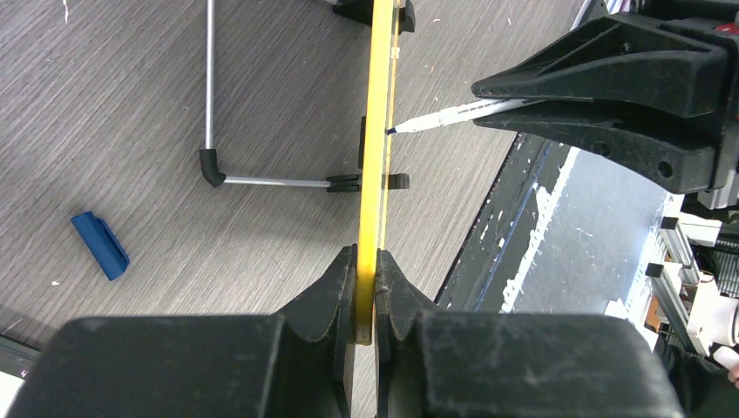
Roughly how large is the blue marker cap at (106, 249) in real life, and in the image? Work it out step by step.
Physical span ≈ 4.1 cm
Opposite edges: (83, 213), (122, 273)
Span in the image = sqrt((122 - 83)^2 + (273 - 213)^2) = 72 px
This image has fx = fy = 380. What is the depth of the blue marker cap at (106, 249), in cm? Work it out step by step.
Depth = focal length * physical span / span in the image = 380 * 4.1 / 72 = 21.6 cm
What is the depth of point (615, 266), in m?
0.666
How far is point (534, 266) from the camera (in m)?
0.506
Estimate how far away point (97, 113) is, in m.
0.219
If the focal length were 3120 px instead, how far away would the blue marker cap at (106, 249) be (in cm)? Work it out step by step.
Depth = focal length * physical span / span in the image = 3120 * 4.1 / 72 = 177.7 cm
